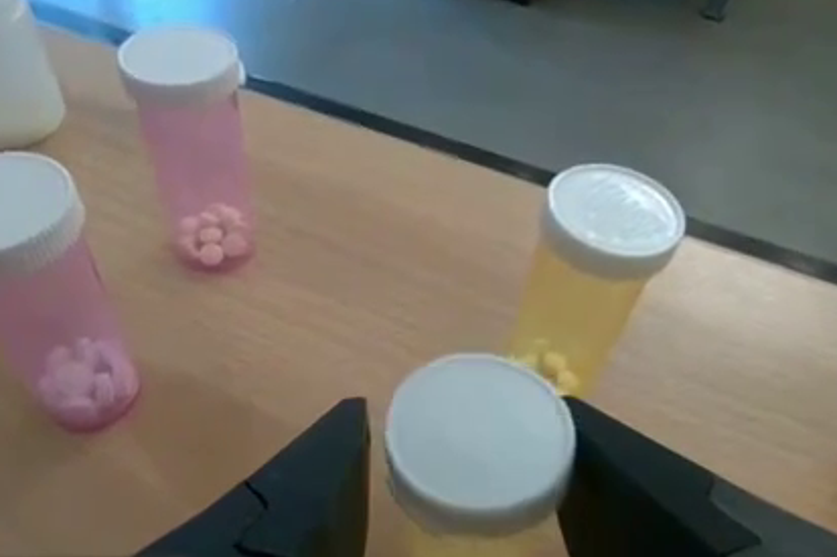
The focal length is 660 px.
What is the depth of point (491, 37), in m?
2.317
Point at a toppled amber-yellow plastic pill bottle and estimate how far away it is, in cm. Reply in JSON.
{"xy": [481, 422], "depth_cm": 8.7}
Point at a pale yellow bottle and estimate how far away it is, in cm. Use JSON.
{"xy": [611, 215], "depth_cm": 12.2}
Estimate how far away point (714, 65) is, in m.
2.363
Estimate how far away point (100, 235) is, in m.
0.194
